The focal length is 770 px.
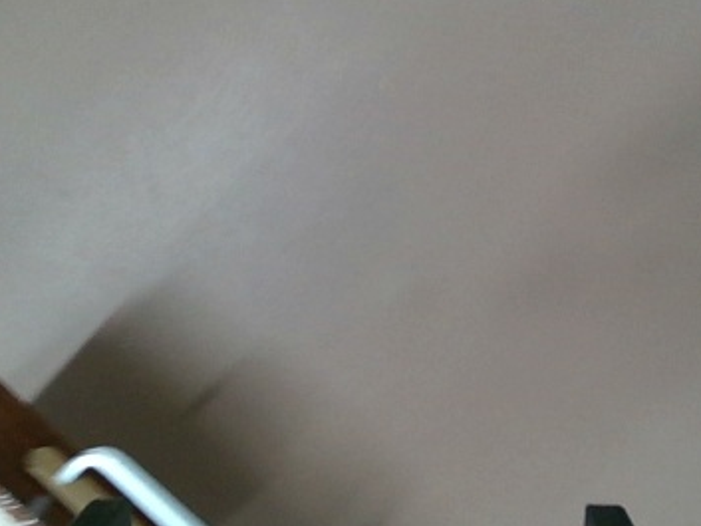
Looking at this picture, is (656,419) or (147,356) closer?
(656,419)

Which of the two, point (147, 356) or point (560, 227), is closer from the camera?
point (560, 227)

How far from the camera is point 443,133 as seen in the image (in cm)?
54.4

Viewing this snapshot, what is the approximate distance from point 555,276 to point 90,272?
34.9cm

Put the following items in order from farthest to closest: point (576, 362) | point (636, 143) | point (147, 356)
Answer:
1. point (147, 356)
2. point (576, 362)
3. point (636, 143)

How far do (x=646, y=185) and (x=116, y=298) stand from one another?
40.3cm

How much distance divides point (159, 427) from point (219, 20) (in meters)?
0.314

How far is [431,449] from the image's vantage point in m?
0.595

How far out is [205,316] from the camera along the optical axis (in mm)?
595

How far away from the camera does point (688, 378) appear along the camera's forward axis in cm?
55.8

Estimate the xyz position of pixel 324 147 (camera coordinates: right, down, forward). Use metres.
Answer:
(-0.018, -0.083, 0.557)

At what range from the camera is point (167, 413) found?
2.019 ft

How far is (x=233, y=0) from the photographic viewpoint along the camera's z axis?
544 mm

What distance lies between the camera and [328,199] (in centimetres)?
56.5

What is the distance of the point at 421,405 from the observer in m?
0.588

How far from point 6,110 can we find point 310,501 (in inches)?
14.74

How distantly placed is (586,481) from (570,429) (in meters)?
0.045

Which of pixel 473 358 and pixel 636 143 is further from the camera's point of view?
pixel 473 358

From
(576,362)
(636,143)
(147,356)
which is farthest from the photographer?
(147,356)

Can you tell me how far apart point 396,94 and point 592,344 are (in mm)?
234

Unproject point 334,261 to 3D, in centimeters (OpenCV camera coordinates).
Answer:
(-1.1, -0.2, 57.4)

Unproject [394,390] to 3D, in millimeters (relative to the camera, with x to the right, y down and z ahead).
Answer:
(34, 97, 588)

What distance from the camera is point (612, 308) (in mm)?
555
